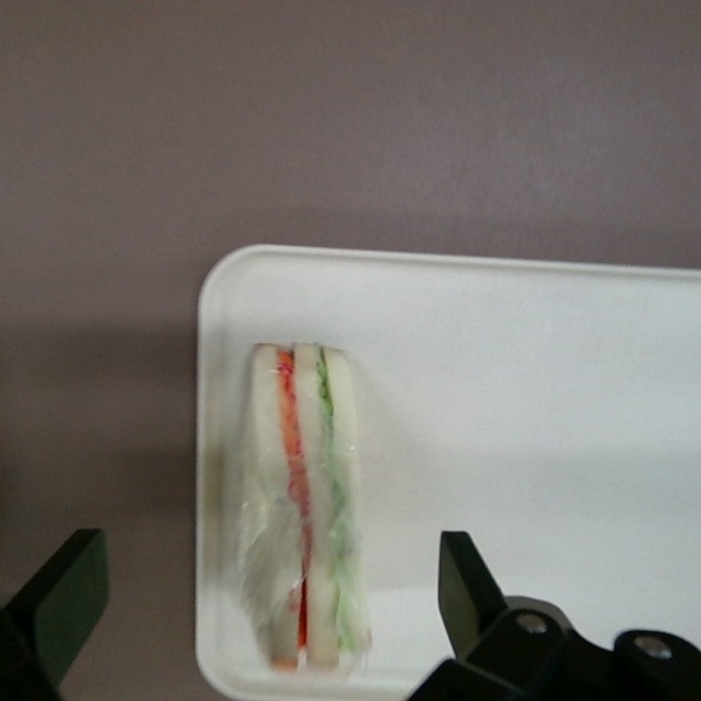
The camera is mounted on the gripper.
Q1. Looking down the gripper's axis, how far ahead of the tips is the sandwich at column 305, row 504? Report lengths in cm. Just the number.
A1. 8.7

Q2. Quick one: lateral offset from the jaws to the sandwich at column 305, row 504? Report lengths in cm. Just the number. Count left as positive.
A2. -0.7

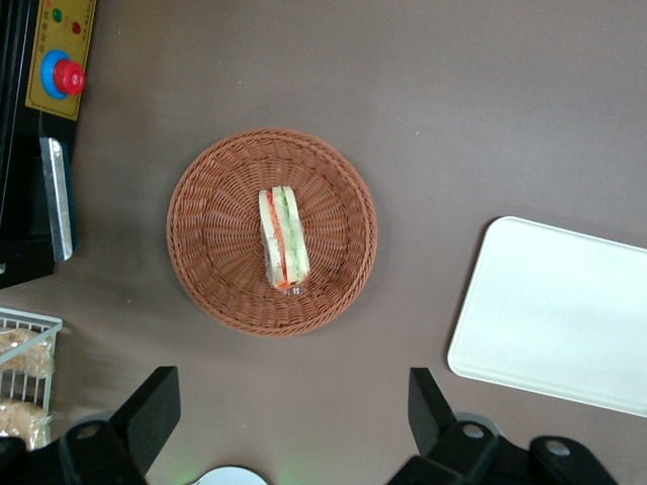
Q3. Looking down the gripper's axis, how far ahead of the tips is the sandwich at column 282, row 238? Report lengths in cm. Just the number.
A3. 34.6

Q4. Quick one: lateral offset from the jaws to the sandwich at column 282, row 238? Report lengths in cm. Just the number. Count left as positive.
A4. +4.2

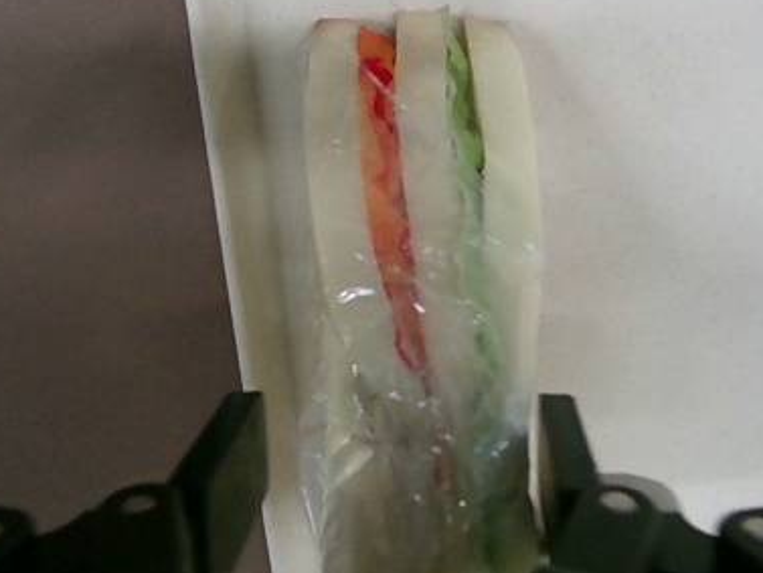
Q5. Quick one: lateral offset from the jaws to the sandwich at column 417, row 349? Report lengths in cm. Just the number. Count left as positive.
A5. -0.3

